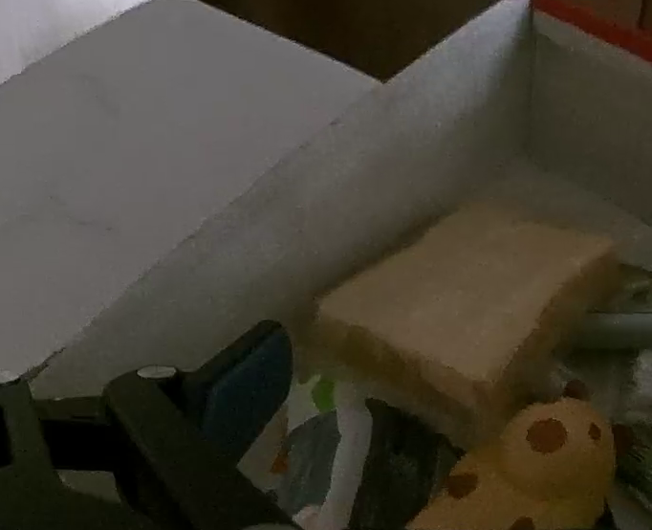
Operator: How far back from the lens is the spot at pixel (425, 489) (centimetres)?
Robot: ~22.7 centimetres
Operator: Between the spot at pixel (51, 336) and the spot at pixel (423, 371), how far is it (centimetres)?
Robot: ~21.4 centimetres
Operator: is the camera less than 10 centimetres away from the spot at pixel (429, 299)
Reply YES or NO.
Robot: NO
